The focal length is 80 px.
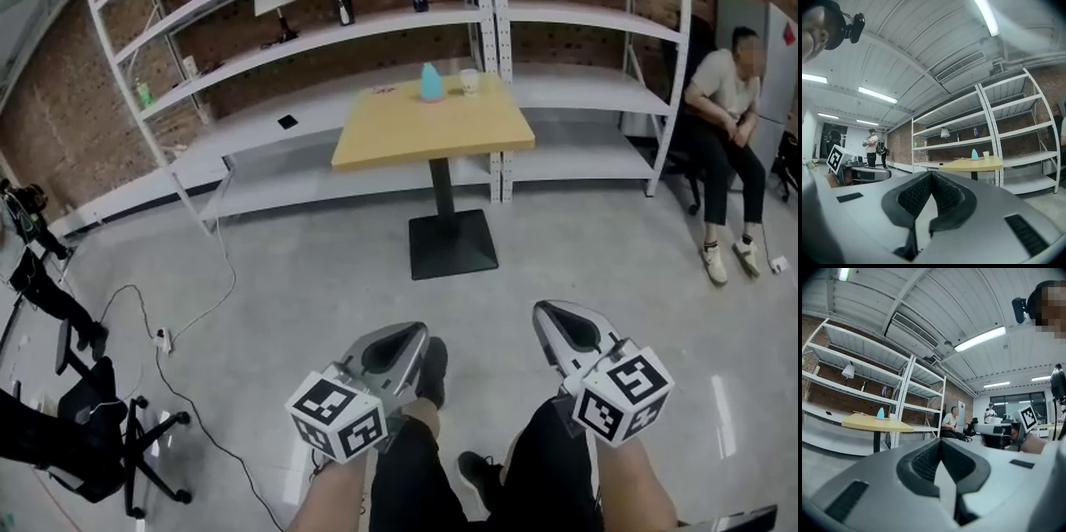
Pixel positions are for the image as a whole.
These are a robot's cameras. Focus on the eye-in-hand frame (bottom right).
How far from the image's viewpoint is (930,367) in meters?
2.653

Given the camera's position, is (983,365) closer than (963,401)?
Yes

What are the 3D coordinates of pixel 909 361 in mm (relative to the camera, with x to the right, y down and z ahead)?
(-476, -755, 1409)

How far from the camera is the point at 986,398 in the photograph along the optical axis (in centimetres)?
450.0

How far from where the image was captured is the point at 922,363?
7.994 feet

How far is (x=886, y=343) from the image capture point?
1.674 m

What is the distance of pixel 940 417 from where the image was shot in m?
1.836

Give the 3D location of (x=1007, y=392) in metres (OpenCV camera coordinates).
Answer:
(4.485, -0.499, 3.535)

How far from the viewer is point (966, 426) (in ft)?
13.041

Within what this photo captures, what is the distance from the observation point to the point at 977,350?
1894mm

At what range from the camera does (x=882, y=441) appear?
1.372 meters

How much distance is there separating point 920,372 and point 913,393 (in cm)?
58.0

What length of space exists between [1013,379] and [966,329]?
339.5 centimetres

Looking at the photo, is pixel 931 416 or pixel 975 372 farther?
pixel 975 372

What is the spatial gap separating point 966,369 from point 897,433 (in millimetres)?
3157

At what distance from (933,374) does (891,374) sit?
930mm

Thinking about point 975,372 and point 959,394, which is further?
point 959,394
